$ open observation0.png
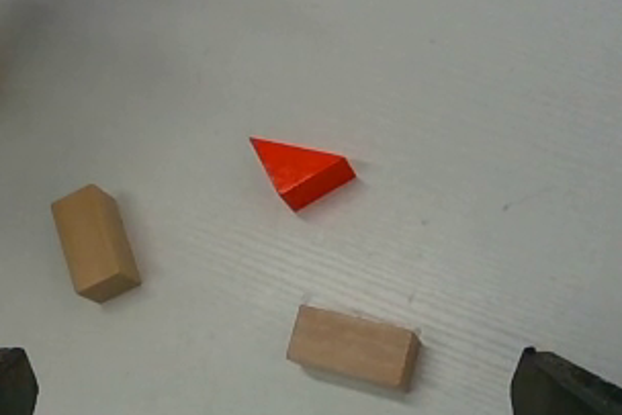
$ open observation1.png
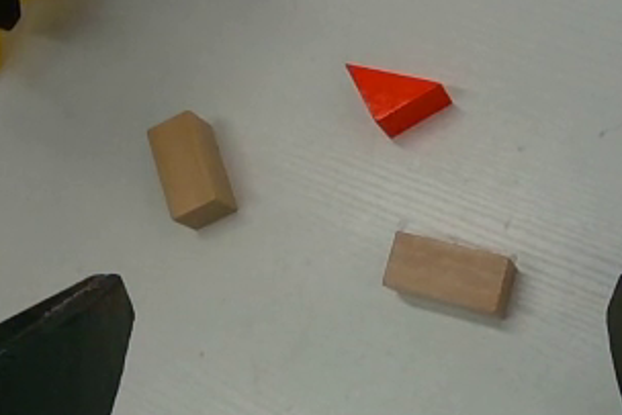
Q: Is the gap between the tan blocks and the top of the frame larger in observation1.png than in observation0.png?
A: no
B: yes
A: A: no
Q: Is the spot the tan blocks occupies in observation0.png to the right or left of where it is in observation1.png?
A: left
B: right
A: A: left
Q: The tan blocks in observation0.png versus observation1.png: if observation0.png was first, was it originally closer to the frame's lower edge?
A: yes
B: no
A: A: yes
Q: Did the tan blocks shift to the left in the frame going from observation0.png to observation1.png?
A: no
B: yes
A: A: no
